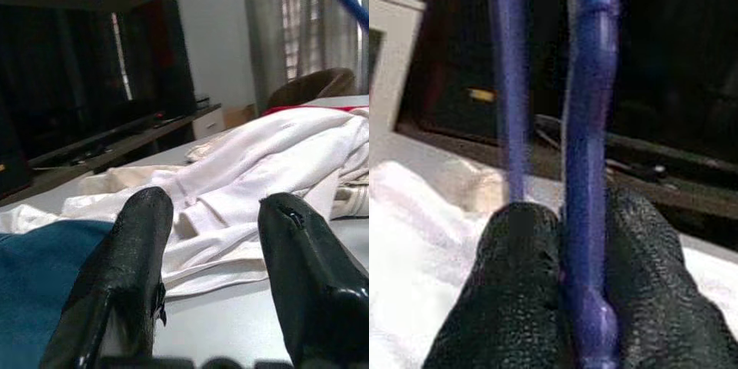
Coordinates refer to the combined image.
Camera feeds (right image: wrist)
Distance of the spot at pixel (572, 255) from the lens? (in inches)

2.9 in

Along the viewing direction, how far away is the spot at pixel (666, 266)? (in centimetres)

7.3 cm

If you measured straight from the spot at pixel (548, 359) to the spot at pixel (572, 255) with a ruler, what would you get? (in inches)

0.6 in

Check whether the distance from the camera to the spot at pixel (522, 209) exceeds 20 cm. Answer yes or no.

no

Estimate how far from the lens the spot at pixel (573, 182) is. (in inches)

2.9 in

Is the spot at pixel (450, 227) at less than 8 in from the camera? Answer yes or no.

no

